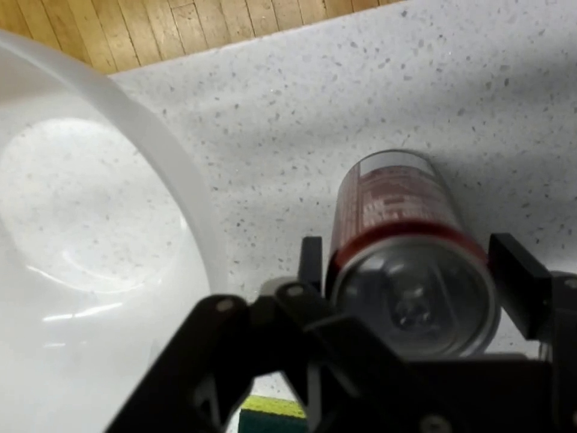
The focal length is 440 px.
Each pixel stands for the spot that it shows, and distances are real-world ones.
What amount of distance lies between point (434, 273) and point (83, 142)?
19.6 cm

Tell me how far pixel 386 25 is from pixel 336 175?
0.250ft

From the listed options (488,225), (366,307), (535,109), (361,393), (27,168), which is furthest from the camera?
(27,168)

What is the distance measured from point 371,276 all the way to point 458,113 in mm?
114

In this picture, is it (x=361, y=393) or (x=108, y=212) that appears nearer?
(x=361, y=393)

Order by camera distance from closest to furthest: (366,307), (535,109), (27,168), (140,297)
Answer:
(366,307)
(535,109)
(27,168)
(140,297)

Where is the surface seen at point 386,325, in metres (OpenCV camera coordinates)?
(0.032, 0.036, 0.142)

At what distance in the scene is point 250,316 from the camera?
0.121 metres

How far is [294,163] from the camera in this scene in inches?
9.08

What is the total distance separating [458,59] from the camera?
0.657 ft

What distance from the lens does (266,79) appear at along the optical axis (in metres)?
0.217

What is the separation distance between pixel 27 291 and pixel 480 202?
26.9 centimetres

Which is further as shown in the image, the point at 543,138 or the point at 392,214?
the point at 543,138

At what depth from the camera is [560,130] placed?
0.205 meters

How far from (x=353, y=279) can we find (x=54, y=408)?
0.227 m

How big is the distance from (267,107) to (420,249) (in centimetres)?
12.1

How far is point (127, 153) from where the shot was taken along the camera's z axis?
0.241 metres

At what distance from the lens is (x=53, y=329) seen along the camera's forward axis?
0.282 metres

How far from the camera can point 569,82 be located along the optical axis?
0.643 ft

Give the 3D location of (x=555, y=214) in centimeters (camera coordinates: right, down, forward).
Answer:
(14.1, -0.1, 22.0)

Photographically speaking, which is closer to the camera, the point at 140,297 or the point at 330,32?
the point at 330,32

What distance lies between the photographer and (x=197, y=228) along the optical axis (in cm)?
15.3

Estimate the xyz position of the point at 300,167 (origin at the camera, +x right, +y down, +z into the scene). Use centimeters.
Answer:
(0.7, -2.6, 23.1)
